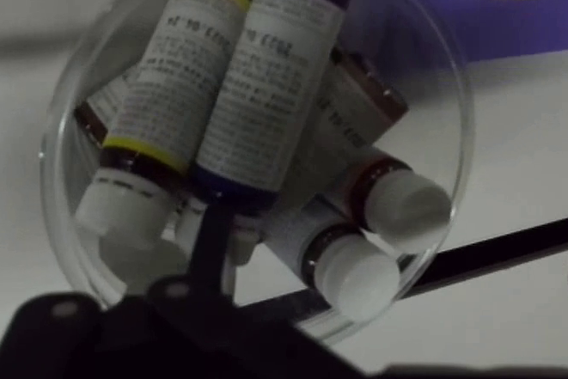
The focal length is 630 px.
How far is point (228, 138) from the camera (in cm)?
15.9
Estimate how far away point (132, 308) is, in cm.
11.6
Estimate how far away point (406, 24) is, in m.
0.243
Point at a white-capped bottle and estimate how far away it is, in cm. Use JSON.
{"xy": [338, 263], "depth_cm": 17.3}
